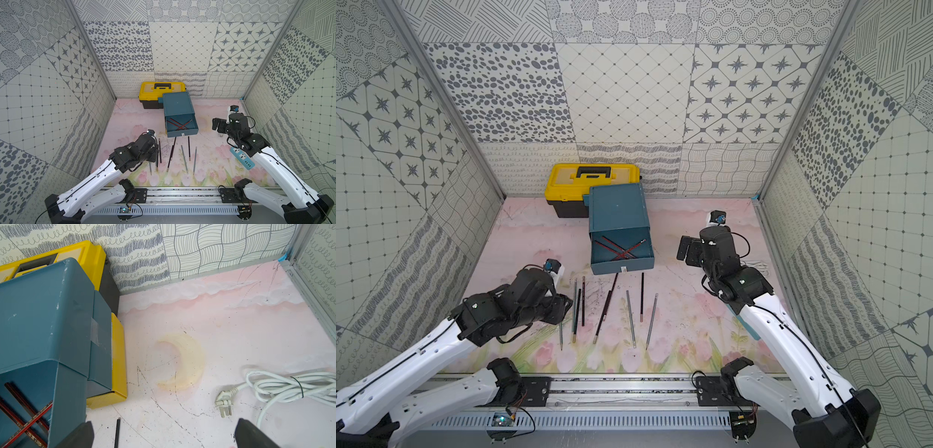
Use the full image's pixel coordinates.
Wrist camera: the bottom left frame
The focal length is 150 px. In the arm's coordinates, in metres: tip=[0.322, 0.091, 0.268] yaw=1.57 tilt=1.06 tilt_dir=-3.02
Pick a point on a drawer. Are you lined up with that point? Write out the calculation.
Drawer: at (4, 416)
Where the gripper would land, going straight down: (190, 444)
Gap right in the picture ≈ -0.276 m
Gap up in the picture ≈ 0.028 m
Picture right, in the arm's axes = (cos(yaw), sin(yaw)) = (cos(1.57), sin(1.57)) = (0.001, 1.000)
Picture up, in the arm's axes = (-sin(yaw), cos(yaw)) = (-1.000, 0.001)
Move = gap right × picture right + gap up × picture up = -0.276 × (0.001, 1.000) + 0.028 × (-1.000, 0.001) = (-0.028, -0.276) m
Target = tip + move = (0.322, 0.091) + (-0.028, -0.276) = (0.294, -0.185) m
Length of the move = √((-0.028)² + (-0.276)²) = 0.277 m
Lined up (within 0.02 m)? 0.277 ≥ 0.02, so no
